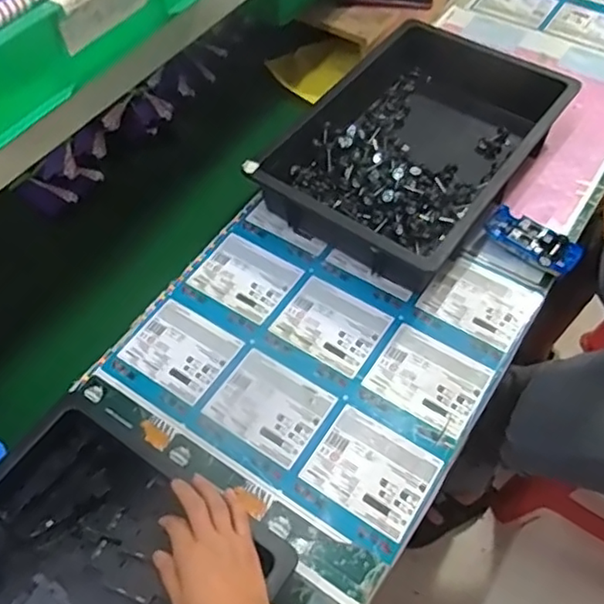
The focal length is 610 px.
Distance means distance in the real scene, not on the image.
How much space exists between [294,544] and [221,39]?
96.4 centimetres

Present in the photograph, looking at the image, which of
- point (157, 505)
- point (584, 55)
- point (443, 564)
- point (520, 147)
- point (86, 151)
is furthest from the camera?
point (443, 564)

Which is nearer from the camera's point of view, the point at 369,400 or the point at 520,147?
the point at 369,400

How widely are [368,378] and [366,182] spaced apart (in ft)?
0.992

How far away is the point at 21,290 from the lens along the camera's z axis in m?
0.938

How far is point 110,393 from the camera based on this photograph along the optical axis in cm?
77.2

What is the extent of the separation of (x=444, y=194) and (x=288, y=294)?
29.1 cm

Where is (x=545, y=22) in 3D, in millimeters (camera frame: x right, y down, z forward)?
(483, -555, 1208)

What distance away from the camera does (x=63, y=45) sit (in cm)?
50.5

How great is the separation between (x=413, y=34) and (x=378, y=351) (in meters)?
0.594

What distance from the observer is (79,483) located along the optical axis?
0.652 meters

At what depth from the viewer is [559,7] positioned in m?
1.233

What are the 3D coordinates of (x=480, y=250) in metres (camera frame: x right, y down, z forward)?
(0.257, -0.074, 0.875)

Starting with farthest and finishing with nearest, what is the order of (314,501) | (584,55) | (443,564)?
(443,564) > (584,55) > (314,501)

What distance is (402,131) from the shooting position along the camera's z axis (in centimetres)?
101.9

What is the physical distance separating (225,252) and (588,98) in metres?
0.691

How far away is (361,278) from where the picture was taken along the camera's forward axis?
862mm

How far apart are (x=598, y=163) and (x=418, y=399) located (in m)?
0.524

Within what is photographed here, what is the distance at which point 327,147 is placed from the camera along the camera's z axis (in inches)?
37.35

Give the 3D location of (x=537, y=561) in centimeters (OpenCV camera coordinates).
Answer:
(46.7, 51.4, 120.6)

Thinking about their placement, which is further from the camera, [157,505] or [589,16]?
[589,16]

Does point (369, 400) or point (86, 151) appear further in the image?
point (86, 151)

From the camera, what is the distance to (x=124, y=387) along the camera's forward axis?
780mm
